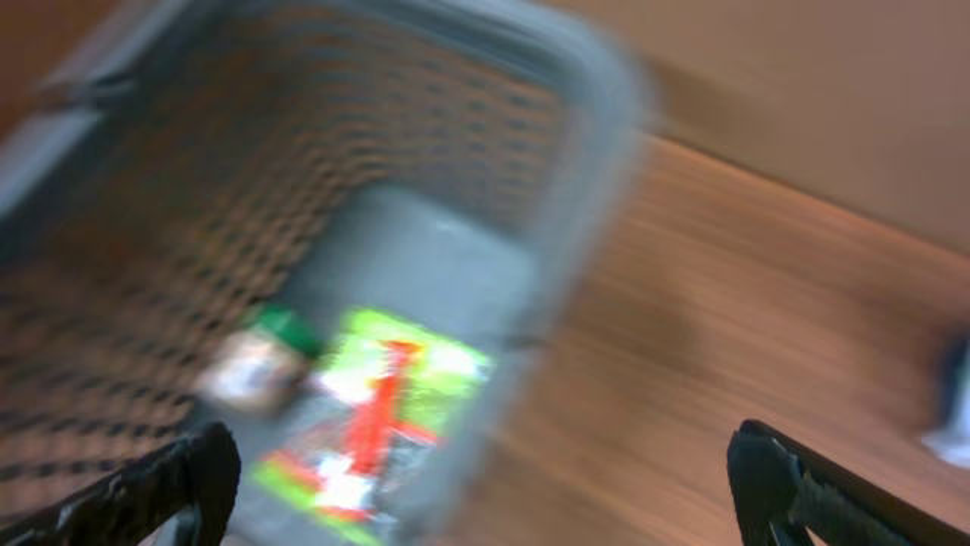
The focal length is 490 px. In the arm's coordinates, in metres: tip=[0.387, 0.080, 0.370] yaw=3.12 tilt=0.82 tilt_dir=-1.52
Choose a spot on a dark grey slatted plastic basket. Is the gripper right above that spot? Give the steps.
Dark grey slatted plastic basket: at (300, 100)
Going straight down, the gripper lands at: (518, 458)
Offset right in the image ~ -0.165 m
Offset up in the image ~ 0.263 m
Image right, in the arm's axes = (cos(yaw), sin(yaw)) = (cos(3.12), sin(3.12)) = (-1.000, 0.022)
Image up, in the arm's axes = (-sin(yaw), cos(yaw)) = (-0.022, -1.000)
Move = offset right * image right + offset up * image up = -0.165 * (-1.000, 0.022) + 0.263 * (-0.022, -1.000) = (0.159, -0.267) m
New position = tip + move = (0.387, 0.080) + (0.159, -0.267) = (0.546, -0.187) m
Distance to move = sqrt(0.159**2 + (-0.267)**2) = 0.311 m
Lined up (within 0.02 m)? 0.311 >= 0.02, so no
